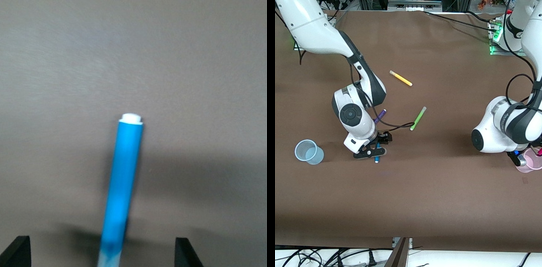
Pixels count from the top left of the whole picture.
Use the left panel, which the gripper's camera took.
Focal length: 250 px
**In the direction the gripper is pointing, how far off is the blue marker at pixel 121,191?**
roughly 0.5 cm

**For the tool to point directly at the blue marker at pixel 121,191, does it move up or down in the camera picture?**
up

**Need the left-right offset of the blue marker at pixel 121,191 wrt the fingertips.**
1.1 cm to the right

